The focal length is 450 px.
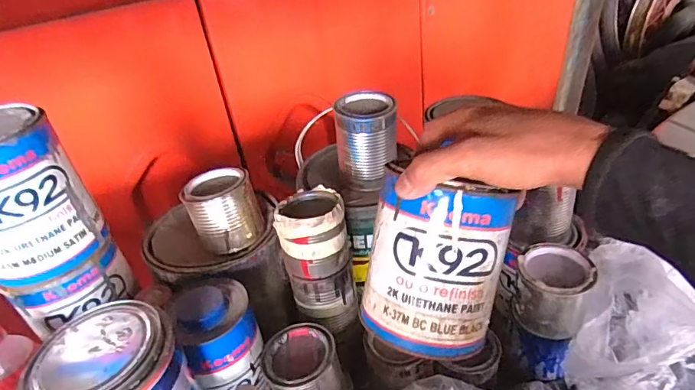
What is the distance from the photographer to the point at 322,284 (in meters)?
0.484

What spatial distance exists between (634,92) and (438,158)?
1809 mm

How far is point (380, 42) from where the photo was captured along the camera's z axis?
1.016 metres

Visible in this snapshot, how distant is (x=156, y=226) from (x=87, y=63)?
0.417 meters

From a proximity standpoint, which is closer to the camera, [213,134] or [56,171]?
[56,171]

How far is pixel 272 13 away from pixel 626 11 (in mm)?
1439

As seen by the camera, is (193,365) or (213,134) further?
(213,134)

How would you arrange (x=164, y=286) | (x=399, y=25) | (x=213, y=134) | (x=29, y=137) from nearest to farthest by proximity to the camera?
(x=29, y=137) < (x=164, y=286) < (x=213, y=134) < (x=399, y=25)

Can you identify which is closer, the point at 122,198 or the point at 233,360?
the point at 233,360

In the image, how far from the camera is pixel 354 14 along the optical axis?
963 mm

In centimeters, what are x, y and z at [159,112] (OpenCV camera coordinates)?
(-36.2, -16.0, 86.9)

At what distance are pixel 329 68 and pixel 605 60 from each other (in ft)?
4.221

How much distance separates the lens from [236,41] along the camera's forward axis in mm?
872

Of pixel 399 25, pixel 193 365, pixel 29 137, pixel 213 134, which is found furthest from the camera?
pixel 399 25

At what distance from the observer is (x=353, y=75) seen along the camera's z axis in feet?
3.336

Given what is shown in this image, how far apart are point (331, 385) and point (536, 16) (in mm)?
1205

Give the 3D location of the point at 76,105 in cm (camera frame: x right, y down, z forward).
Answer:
(-47.7, -15.7, 79.3)

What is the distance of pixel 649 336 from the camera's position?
0.488 metres

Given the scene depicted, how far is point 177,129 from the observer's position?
2.930ft

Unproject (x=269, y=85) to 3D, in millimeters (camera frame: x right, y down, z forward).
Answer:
(-163, -230, 945)

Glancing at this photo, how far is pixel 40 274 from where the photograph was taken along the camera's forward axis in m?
0.405

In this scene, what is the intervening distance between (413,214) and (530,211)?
0.852ft

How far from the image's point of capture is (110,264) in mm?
457
